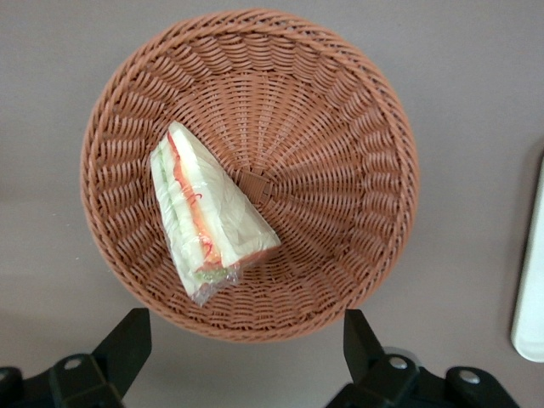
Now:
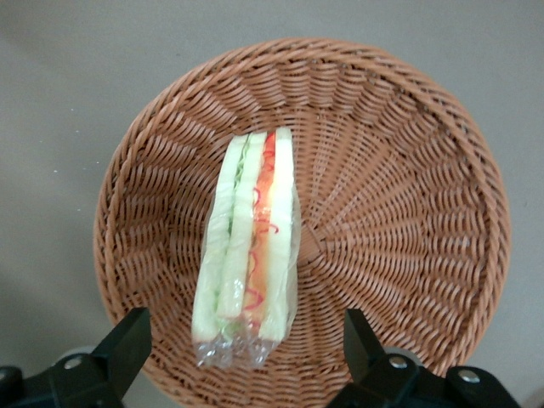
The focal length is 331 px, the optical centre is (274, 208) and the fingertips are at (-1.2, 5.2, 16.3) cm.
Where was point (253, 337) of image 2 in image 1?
[221, 270]
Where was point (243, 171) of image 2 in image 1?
[165, 173]
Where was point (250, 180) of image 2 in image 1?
[171, 176]
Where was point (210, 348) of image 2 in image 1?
[202, 294]
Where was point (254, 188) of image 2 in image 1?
[175, 179]
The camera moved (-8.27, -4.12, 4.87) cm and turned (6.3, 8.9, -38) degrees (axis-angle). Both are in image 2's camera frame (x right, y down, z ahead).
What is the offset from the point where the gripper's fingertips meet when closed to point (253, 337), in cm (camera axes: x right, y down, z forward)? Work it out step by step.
In image 1: (221, 270)
Lens distortion: small
With the camera's turn undone = (221, 270) rotated by (-6.3, -8.9, 38) degrees = (127, 243)
Shift in x = 127 − 253 = -126 px
Pixels from centre = 127 − 274 = -147 px
Depth = (focal length × move right − pixels from centre × move ahead) ÷ shift = (331 × (-8.27) − (-147) × 4.87) ÷ (-126) = (-2737.37 − (-715.89)) ÷ (-126) = -2021.48 ÷ (-126) = 16.0 cm
Right of the camera = (x − centre x) × depth ÷ focal length = (253 − 274) × 16.0 ÷ 331 = -1.0 cm
Down from the camera = (y − centre y) × depth ÷ focal length = (337 − 208) × 16.0 ÷ 331 = 6.2 cm
Offset = (right, down, depth) − fingertips = (-1.0, 6.2, 16.0) − (-1.2, 5.2, 16.3) = (0.2, 1.0, -0.3) cm
Would closing now pinch that exact spot? yes
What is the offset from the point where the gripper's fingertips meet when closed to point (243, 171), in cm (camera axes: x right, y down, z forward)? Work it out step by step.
In image 1: (165, 173)
Lens distortion: small
With the camera's turn undone = (165, 173) rotated by (-6.3, -8.9, 38) degrees = (147, 127)
Shift in x = 147 − 243 = -96 px
Pixels from centre = 147 − 274 = -127 px
Depth = (focal length × move right − pixels from centre × move ahead) ÷ shift = (331 × (-8.27) − (-127) × 4.87) ÷ (-96) = (-2737.37 − (-618.49)) ÷ (-96) = -2118.88 ÷ (-96) = 22.1 cm
Right of the camera = (x − centre x) × depth ÷ focal length = (243 − 274) × 22.1 ÷ 331 = -2.1 cm
Down from the camera = (y − centre y) × depth ÷ focal length = (171 − 208) × 22.1 ÷ 331 = -2.5 cm
Offset = (right, down, depth) − fingertips = (-2.1, -2.5, 22.1) − (-1.2, 5.2, 16.3) = (-0.9, -7.7, 5.8) cm
Would closing now pinch that exact spot? no
